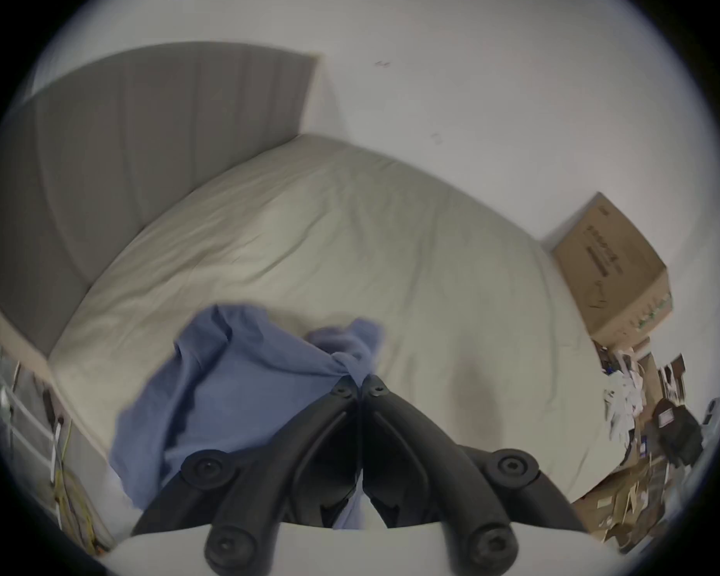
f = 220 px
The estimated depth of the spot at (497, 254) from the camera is 0.605 m.
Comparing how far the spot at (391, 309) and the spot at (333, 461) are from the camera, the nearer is the spot at (333, 461).
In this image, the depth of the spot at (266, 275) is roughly 0.314 m.
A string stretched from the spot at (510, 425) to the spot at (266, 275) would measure 0.475 m.
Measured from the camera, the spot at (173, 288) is 0.247 m away.
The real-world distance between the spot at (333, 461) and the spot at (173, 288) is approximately 0.324 m.
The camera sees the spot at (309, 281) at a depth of 0.331 m.
